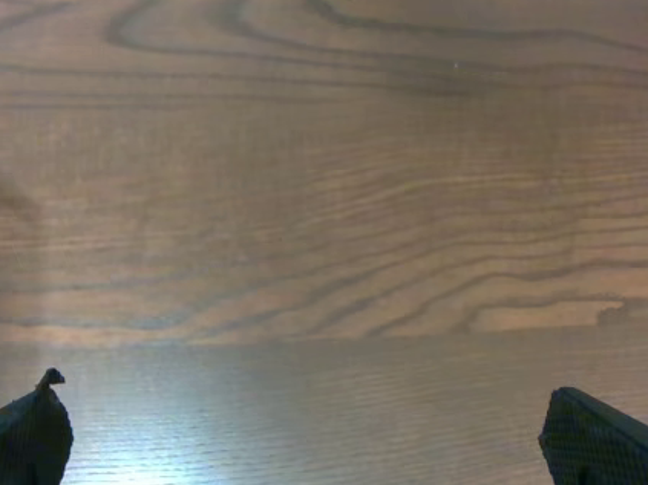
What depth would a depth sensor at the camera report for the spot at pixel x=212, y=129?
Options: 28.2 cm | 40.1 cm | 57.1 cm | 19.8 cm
40.1 cm

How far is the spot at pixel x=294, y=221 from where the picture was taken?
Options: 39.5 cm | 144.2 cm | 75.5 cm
39.5 cm

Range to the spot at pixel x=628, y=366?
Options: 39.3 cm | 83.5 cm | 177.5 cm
39.3 cm

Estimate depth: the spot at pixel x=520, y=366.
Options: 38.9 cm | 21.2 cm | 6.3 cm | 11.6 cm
38.9 cm

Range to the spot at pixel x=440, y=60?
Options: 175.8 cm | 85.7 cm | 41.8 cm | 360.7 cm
41.8 cm

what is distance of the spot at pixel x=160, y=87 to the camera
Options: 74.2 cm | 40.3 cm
40.3 cm

